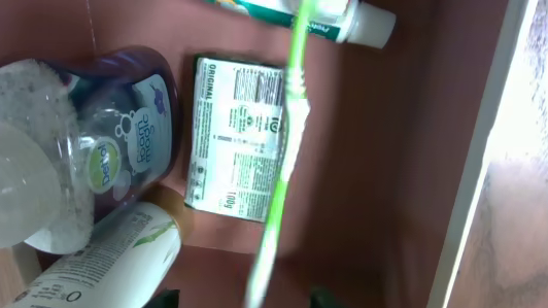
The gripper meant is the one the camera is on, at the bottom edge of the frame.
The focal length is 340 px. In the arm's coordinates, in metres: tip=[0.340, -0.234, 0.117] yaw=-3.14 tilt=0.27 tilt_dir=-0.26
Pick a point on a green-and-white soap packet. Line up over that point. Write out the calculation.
Green-and-white soap packet: at (231, 139)
Where the gripper would land: (280, 183)
Offset right in the picture ≈ -0.028 m
Offset up in the picture ≈ 0.023 m
Picture right, in the arm's axes = (cos(yaw), sin(yaw)) = (cos(-3.14), sin(-3.14)) = (-1.000, -0.002)
Picture up, in the arm's axes = (-sin(yaw), cos(yaw)) = (0.002, -1.000)
Move = offset right × picture right + offset up × picture up = -0.028 × (-1.000, -0.002) + 0.023 × (0.002, -1.000) = (0.028, -0.023) m
Goal = tip + move = (0.340, -0.234) + (0.028, -0.023) = (0.368, -0.257) m
Length of the move = √(0.028² + (-0.023)²) = 0.036 m
Lined up before the move (within 0.02 m)? 0.036 ≥ 0.02, so no
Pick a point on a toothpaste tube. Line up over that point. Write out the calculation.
Toothpaste tube: at (315, 14)
Where the gripper would land: (280, 183)
Offset right in the picture ≈ 0.010 m
Offset up in the picture ≈ 0.083 m
Picture right, in the arm's axes = (cos(yaw), sin(yaw)) = (cos(-3.14), sin(-3.14)) = (-1.000, -0.002)
Picture up, in the arm's axes = (-sin(yaw), cos(yaw)) = (0.002, -1.000)
Move = offset right × picture right + offset up × picture up = 0.010 × (-1.000, -0.002) + 0.083 × (0.002, -1.000) = (-0.010, -0.083) m
Goal = tip + move = (0.340, -0.234) + (-0.010, -0.083) = (0.330, -0.317) m
Length of the move = √((-0.010)² + (-0.083)²) = 0.084 m
Lined up before the move (within 0.02 m)? 0.084 ≥ 0.02, so no
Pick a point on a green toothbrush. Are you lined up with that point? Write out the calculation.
Green toothbrush: at (279, 193)
Where the gripper would land: (280, 183)
Offset right in the picture ≈ -0.001 m
Offset up in the picture ≈ -0.006 m
Picture right, in the arm's axes = (cos(yaw), sin(yaw)) = (cos(-3.14), sin(-3.14)) = (-1.000, -0.002)
Picture up, in the arm's axes = (-sin(yaw), cos(yaw)) = (0.002, -1.000)
Move = offset right × picture right + offset up × picture up = -0.001 × (-1.000, -0.002) + (-0.006) × (0.002, -1.000) = (0.001, 0.006) m
Goal = tip + move = (0.340, -0.234) + (0.001, 0.006) = (0.341, -0.228) m
Length of the move = √(0.001² + 0.006²) = 0.006 m
Lined up (within 0.02 m)? 0.006 < 0.02, so yes
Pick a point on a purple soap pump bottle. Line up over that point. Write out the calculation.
Purple soap pump bottle: at (114, 134)
Where the gripper would land: (280, 183)
Offset right in the picture ≈ -0.063 m
Offset up in the picture ≈ 0.034 m
Picture right, in the arm's axes = (cos(yaw), sin(yaw)) = (cos(-3.14), sin(-3.14)) = (-1.000, -0.002)
Picture up, in the arm's axes = (-sin(yaw), cos(yaw)) = (0.002, -1.000)
Move = offset right × picture right + offset up × picture up = -0.063 × (-1.000, -0.002) + 0.034 × (0.002, -1.000) = (0.063, -0.034) m
Goal = tip + move = (0.340, -0.234) + (0.063, -0.034) = (0.403, -0.268) m
Length of the move = √(0.063² + (-0.034)²) = 0.072 m
Lined up before the move (within 0.02 m)? 0.072 ≥ 0.02, so no
